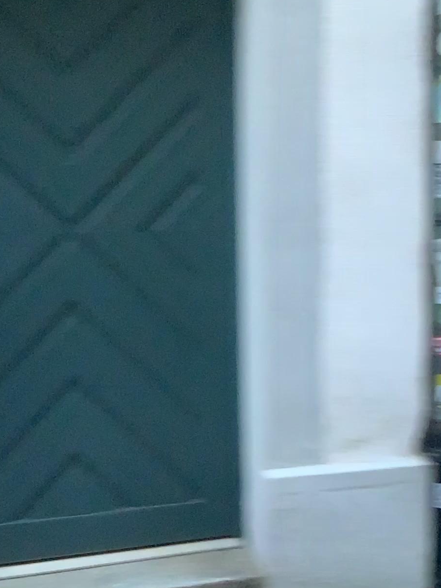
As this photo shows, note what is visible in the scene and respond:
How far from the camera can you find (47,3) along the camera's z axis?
226 centimetres

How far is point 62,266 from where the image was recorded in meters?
2.35

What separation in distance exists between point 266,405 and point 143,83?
1069mm

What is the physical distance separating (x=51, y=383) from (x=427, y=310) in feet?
3.84

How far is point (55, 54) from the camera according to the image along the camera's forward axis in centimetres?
228

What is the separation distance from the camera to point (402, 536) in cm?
242

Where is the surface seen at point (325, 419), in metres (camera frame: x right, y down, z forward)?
(0.32, 0.38, 2.40)

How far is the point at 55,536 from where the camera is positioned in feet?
8.00

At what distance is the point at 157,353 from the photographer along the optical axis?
8.04 ft

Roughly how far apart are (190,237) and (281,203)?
30 cm

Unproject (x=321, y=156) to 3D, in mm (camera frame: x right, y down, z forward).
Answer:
(295, -399, 2250)

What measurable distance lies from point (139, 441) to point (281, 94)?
3.80 feet

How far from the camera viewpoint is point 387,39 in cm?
231

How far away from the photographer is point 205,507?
2533mm

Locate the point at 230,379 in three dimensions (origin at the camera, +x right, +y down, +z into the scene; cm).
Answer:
(3, 27, 246)

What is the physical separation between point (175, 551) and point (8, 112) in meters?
1.43

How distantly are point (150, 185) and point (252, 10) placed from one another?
615 millimetres

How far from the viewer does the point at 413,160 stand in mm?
2417
